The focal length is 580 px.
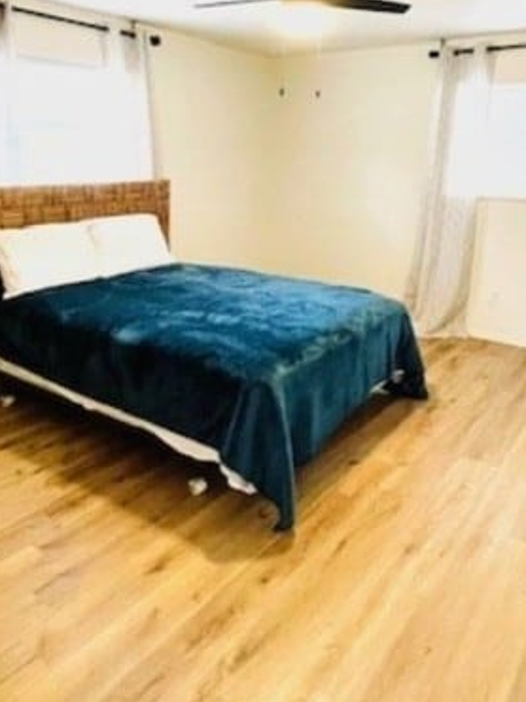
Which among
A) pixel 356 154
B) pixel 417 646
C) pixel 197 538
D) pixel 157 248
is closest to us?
pixel 417 646

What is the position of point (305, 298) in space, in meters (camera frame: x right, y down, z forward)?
(0.24, -0.33, 3.24)

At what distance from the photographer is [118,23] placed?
375cm

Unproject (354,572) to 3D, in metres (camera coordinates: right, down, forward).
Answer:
(0.33, 0.74, 2.27)

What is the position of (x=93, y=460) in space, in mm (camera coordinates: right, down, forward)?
(-798, 467, 2987)

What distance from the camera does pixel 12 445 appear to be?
10.2ft

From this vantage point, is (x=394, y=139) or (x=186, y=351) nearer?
(x=186, y=351)

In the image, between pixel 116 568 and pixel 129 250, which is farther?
pixel 129 250

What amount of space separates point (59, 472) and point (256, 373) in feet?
3.68

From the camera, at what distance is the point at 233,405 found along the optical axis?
2.42m

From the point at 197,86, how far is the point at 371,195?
1801 mm

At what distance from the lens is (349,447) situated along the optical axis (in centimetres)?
307

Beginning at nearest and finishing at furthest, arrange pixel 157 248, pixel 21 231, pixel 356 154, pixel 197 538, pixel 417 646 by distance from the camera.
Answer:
pixel 417 646
pixel 197 538
pixel 21 231
pixel 157 248
pixel 356 154

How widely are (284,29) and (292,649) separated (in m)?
3.81

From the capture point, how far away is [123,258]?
3853mm

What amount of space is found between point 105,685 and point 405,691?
2.74 ft

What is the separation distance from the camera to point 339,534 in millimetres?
2465

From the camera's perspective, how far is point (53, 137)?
146 inches

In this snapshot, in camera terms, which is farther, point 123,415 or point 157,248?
point 157,248

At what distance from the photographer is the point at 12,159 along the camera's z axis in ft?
11.4

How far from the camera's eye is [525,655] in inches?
76.5

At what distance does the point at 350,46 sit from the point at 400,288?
2172mm

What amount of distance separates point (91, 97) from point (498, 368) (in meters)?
3.42
